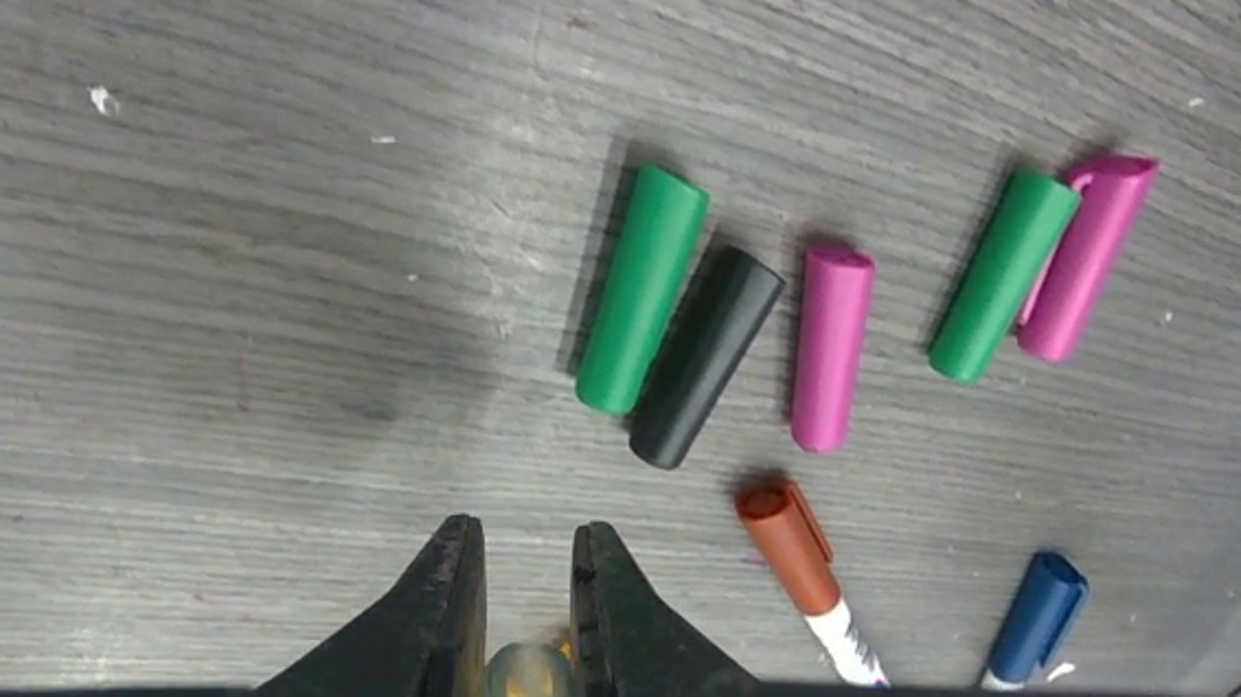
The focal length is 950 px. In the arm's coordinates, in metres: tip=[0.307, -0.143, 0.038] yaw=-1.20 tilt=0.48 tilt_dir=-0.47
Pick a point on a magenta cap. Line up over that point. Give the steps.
Magenta cap: pixel (840, 272)
Spot straight below the gripper: (470, 458)
Gap right in the image ~ 0.064 m
Gap up in the image ~ 0.031 m
Image right, in the arm's axes = (cos(yaw), sin(yaw)) = (cos(-1.20), sin(-1.20)) = (0.362, -0.932)
Image up, in the arm's axes = (-sin(yaw), cos(yaw)) = (0.932, 0.362)
Move = gap right * image right + gap up * image up = 0.064 * (0.362, -0.932) + 0.031 * (0.932, 0.362) = (0.052, -0.048) m
New position = tip + move = (0.307, -0.143) + (0.052, -0.048) = (0.359, -0.191) m
Length of the move = sqrt(0.052**2 + (-0.048)**2) = 0.071 m
Lined up before the move (within 0.02 m)? 0.071 >= 0.02, so no
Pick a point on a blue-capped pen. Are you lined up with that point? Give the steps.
Blue-capped pen: pixel (1055, 590)
Spot straight below the gripper: (470, 458)
Gap right in the image ~ 0.156 m
Gap up in the image ~ -0.074 m
Image right, in the arm's axes = (cos(yaw), sin(yaw)) = (cos(-1.20), sin(-1.20)) = (0.362, -0.932)
Image up, in the arm's axes = (-sin(yaw), cos(yaw)) = (0.932, 0.362)
Move = gap right * image right + gap up * image up = 0.156 * (0.362, -0.932) + (-0.074) * (0.932, 0.362) = (-0.012, -0.172) m
New position = tip + move = (0.307, -0.143) + (-0.012, -0.172) = (0.295, -0.315) m
Length of the move = sqrt((-0.012)**2 + (-0.172)**2) = 0.172 m
Lined up (within 0.02 m)? 0.172 >= 0.02, so no
